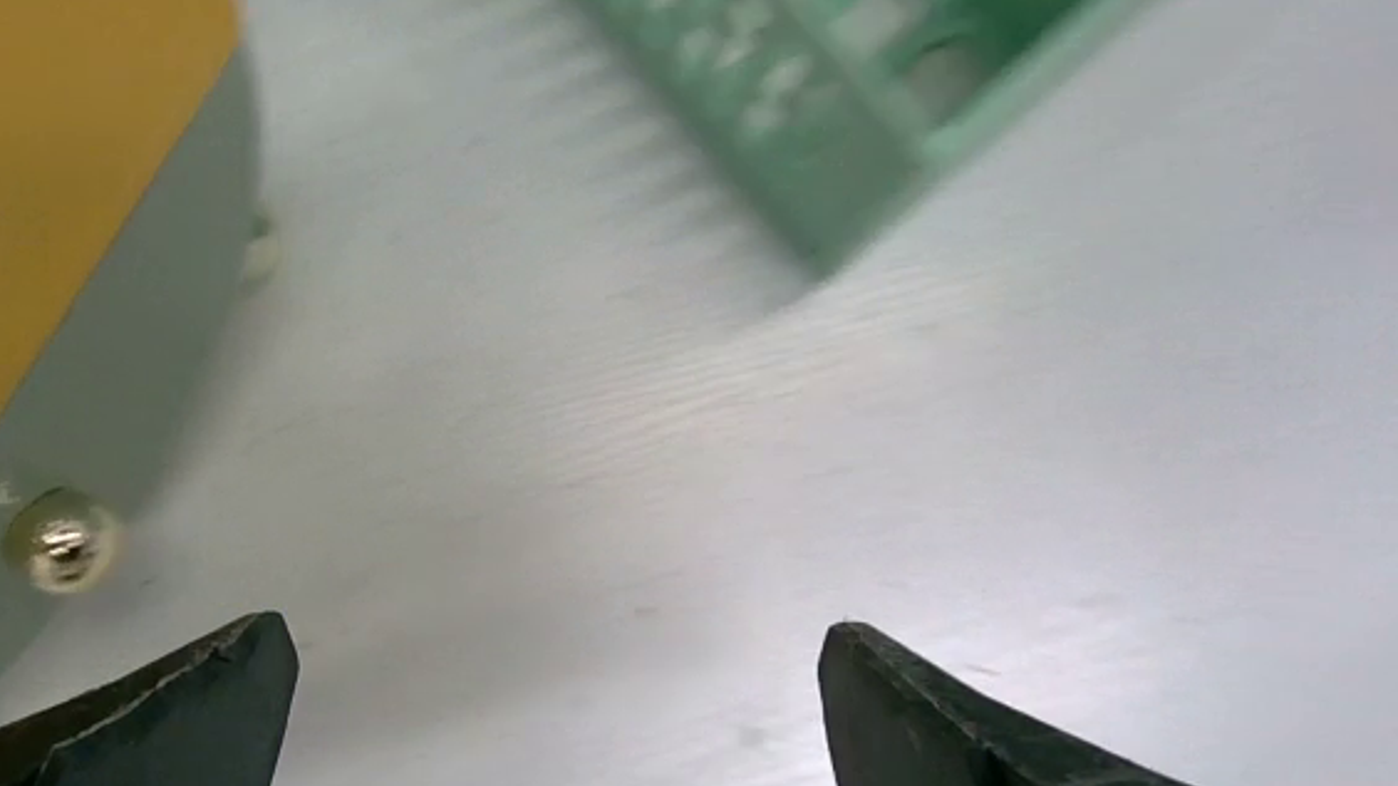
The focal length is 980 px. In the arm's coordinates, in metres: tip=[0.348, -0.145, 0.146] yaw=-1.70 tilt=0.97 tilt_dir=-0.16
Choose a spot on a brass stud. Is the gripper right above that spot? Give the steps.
Brass stud: pixel (60, 534)
Where the gripper would land: (548, 628)
Error right in the picture ~ -0.111 m
Error up in the picture ~ 0.022 m
Picture right, in the arm's axes = (cos(yaw), sin(yaw)) = (cos(-1.70), sin(-1.70)) = (-0.129, -0.992)
Picture up, in the arm's axes = (-sin(yaw), cos(yaw)) = (0.992, -0.129)
Move = error right * picture right + error up * picture up = -0.111 * (-0.129, -0.992) + 0.022 * (0.992, -0.129) = (0.036, 0.107) m
New position = tip + move = (0.348, -0.145) + (0.036, 0.107) = (0.384, -0.038) m
Distance to move = sqrt(0.036**2 + 0.107**2) = 0.113 m
Lined up (within 0.02 m)? 0.113 >= 0.02, so no
